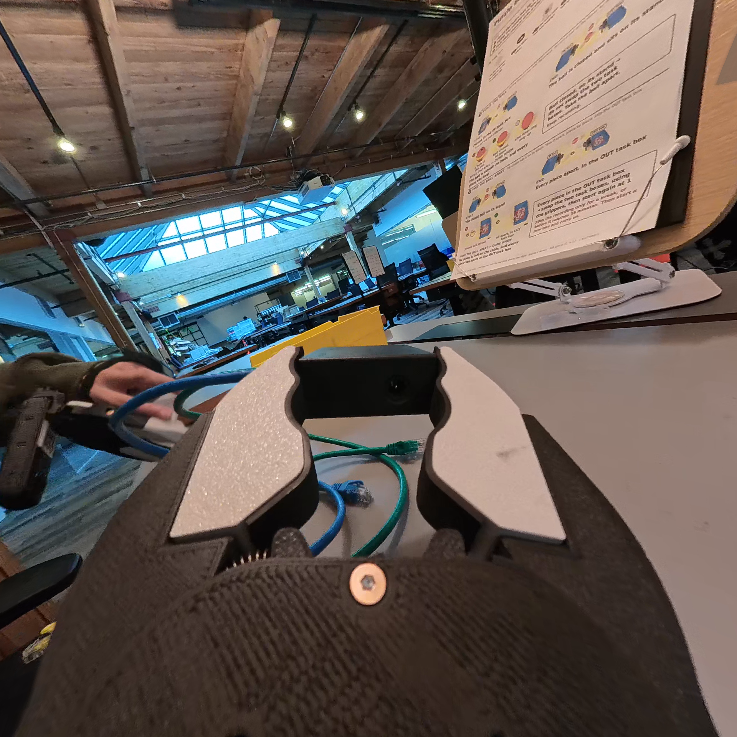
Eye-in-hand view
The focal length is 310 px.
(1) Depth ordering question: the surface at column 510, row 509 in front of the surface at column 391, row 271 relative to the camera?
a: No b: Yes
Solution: b
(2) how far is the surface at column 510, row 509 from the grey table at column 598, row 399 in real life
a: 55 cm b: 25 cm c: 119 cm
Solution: b
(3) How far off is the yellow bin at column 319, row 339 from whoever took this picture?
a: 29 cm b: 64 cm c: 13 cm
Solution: b
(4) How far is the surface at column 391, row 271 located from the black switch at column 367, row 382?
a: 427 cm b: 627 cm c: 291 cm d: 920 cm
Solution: a
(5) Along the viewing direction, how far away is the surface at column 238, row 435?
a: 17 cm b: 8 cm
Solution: b
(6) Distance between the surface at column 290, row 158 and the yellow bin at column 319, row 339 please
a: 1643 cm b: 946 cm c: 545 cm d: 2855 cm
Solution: c
